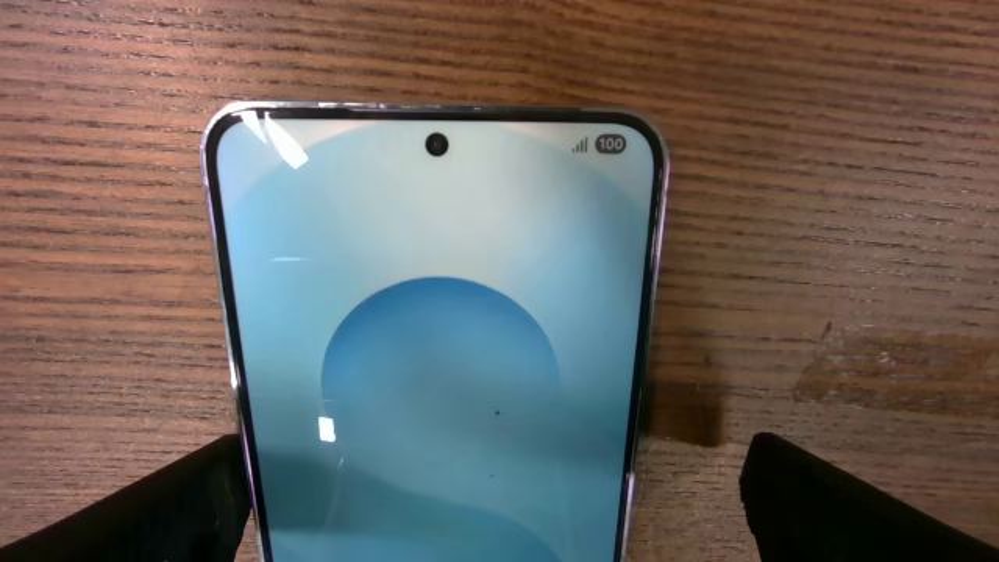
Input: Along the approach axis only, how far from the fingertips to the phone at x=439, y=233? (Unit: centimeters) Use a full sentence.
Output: The remaining forward travel before the fingers are even with the phone at x=439, y=233 is 0.8 cm.
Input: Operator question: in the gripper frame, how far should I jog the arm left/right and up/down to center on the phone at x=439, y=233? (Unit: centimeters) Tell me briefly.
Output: It's 0.9 cm left and 4.3 cm up.
